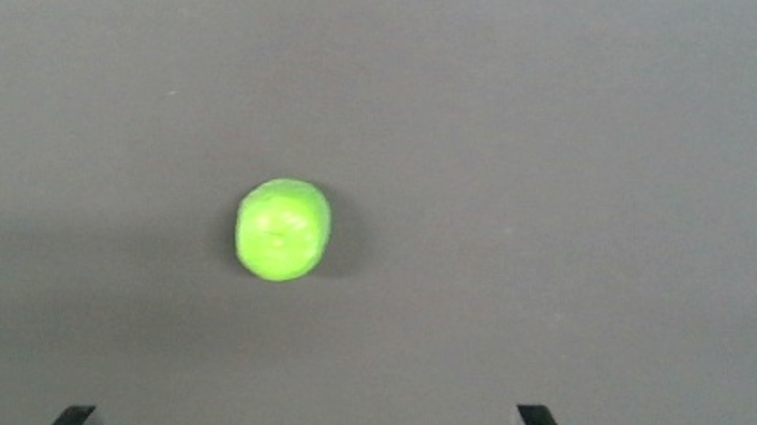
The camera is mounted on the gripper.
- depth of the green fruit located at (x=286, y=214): 51.2 cm
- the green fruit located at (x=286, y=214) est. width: 7.0 cm
